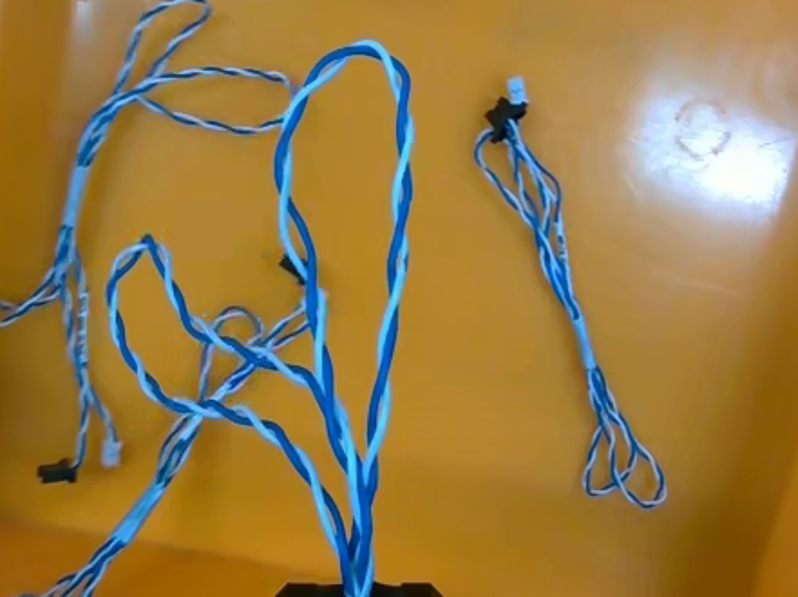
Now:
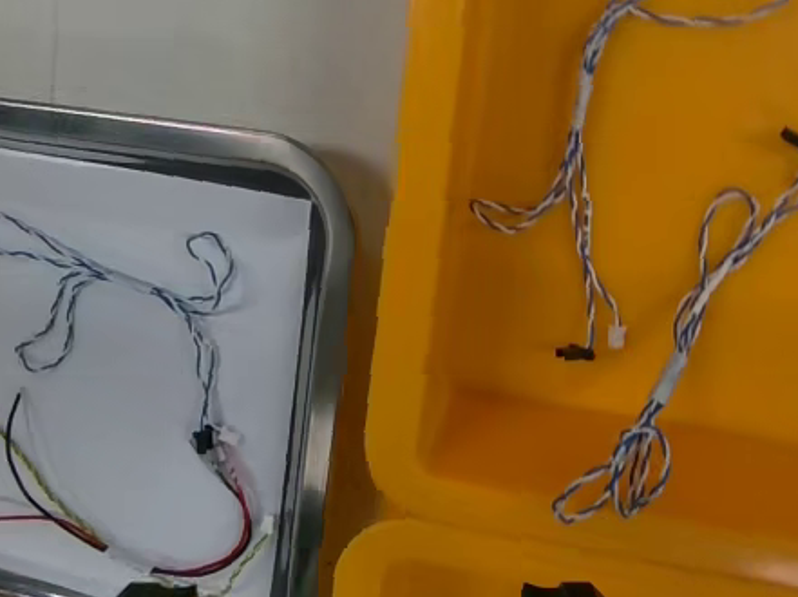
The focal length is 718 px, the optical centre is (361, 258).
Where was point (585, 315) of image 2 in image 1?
[78, 428]
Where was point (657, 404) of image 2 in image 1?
[118, 543]
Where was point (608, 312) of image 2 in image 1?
[101, 425]
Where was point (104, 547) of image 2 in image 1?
out of view
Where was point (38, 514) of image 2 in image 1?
out of view
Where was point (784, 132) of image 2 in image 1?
[283, 259]
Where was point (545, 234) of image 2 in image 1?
[37, 334]
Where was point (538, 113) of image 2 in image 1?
[33, 198]
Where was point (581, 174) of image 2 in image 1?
[78, 273]
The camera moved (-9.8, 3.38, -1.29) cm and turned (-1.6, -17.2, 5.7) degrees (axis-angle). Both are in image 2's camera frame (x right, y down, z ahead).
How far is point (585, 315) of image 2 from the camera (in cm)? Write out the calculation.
In image 1: (78, 428)
Lens distortion: small
Without the rotation = (78, 428) rotated by (1.6, 17.2, -5.7) degrees = (323, 412)
Disparity in x = 323 − 585 = -262 px
Pixels from centre = 323 − 361 = -38 px
Depth = (focal length × move right − pixels from centre × move ahead) / disparity = (718 × (-9.8) − (-38) × (-1.29)) / (-262) = (-7036.4 − 49.02) / (-262) = -7085.42 / (-262) = 27.0 cm
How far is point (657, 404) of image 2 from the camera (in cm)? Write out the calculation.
In image 1: (118, 543)
Lens distortion: small
Without the rotation = (118, 543) rotated by (1.6, 17.2, -5.7) degrees = (370, 518)
Disparity in x = 370 − 657 = -287 px
Pixels from centre = 370 − 361 = 9 px
Depth = (focal length × move right − pixels from centre × move ahead) / disparity = (718 × (-9.8) − 9 × (-1.29)) / (-287) = (-7036.4 − (-11.61)) / (-287) = -7024.79 / (-287) = 24.5 cm
